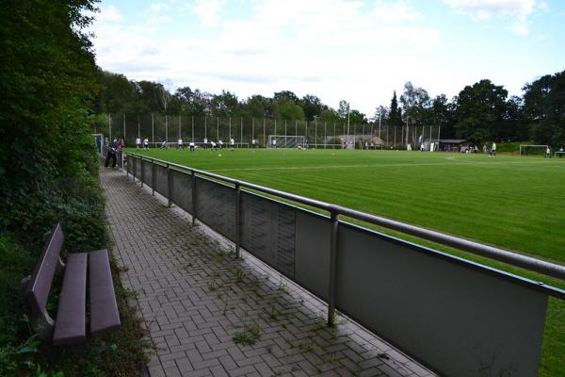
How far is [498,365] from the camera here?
97.5 inches

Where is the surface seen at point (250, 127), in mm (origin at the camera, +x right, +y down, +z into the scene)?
(-5024, -9672, 68562)

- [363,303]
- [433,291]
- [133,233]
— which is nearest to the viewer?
[433,291]

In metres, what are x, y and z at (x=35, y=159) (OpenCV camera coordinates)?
(-3.43, -0.40, 5.97)

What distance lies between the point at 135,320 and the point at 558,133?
8387 cm

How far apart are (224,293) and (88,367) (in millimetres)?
2078

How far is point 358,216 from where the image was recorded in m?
3.73

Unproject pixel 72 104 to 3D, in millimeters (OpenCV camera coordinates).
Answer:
(-3157, -1270, 6488)

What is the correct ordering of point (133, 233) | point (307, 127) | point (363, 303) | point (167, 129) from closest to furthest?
point (363, 303)
point (133, 233)
point (167, 129)
point (307, 127)

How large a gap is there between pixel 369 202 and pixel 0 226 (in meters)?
8.60

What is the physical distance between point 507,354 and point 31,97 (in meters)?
5.16

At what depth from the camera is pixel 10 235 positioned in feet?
16.6

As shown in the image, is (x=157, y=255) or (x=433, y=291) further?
(x=157, y=255)

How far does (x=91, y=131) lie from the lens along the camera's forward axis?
10422mm

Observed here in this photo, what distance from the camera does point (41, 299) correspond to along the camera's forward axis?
2.83m

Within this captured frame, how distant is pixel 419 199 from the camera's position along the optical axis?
12.2 metres

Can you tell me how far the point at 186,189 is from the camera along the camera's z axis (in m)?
9.13

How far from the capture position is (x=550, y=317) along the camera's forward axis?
14.3ft

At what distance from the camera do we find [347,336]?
3.94m

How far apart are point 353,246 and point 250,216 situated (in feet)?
8.03

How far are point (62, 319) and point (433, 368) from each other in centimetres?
258

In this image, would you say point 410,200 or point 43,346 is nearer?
point 43,346

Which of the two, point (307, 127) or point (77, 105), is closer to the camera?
point (77, 105)
